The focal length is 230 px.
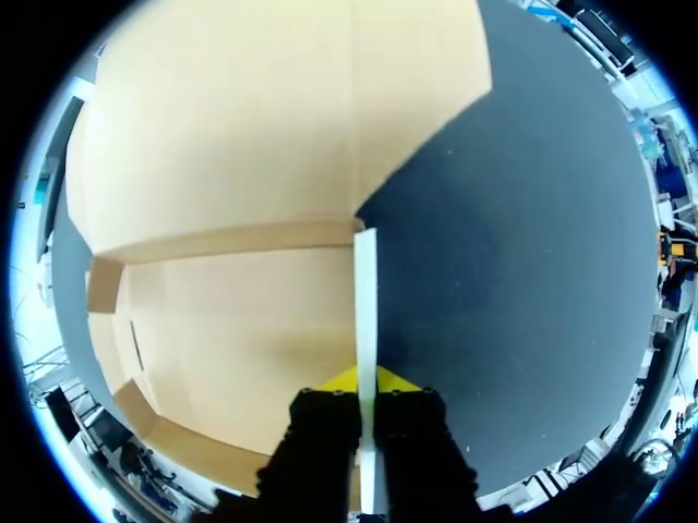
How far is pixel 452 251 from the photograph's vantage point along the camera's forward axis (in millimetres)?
104

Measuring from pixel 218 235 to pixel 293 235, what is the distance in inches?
1.70

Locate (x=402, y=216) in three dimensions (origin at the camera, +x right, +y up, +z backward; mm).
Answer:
(18, 30, -103)

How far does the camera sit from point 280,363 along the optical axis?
0.11 meters

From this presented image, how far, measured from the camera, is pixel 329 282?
0.10 meters

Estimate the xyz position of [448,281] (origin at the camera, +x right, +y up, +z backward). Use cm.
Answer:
(4.0, -0.1, -10.5)

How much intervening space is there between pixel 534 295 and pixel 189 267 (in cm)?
20.0

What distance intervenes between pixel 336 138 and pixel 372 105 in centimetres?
3.0

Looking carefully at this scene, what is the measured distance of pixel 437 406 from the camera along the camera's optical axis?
2.58 inches

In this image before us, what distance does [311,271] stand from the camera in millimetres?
101

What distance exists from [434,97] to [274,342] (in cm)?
16.1

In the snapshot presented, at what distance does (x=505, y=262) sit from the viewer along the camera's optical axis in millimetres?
105

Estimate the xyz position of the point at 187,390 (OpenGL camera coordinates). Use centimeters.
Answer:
(-12.3, -7.6, -10.8)

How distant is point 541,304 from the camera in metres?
0.11

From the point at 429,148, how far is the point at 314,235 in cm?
7.2

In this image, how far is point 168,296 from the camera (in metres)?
0.10

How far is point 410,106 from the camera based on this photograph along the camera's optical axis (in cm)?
9.6

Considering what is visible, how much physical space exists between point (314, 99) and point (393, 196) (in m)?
0.08
